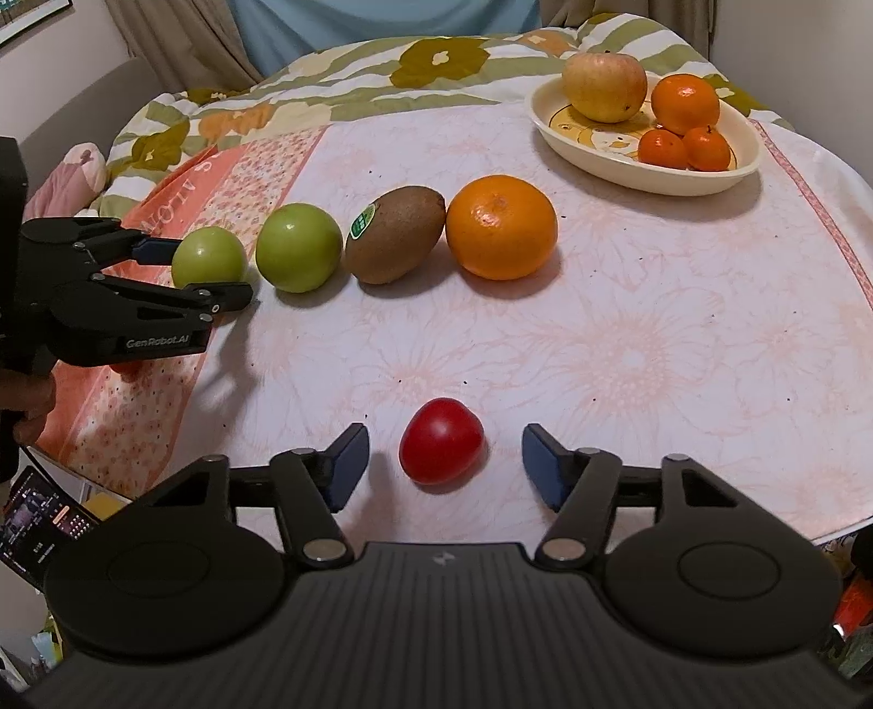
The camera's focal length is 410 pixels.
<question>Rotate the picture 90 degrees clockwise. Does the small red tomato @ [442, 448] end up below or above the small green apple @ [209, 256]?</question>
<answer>below</answer>
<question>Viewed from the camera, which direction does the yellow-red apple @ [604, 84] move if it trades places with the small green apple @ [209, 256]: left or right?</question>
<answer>left</answer>
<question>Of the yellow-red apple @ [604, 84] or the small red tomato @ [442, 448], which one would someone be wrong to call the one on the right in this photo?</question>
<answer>the small red tomato</answer>
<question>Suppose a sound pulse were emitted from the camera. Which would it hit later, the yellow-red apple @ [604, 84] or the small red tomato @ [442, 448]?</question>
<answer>the yellow-red apple</answer>
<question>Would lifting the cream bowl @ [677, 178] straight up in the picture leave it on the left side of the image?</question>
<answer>no</answer>
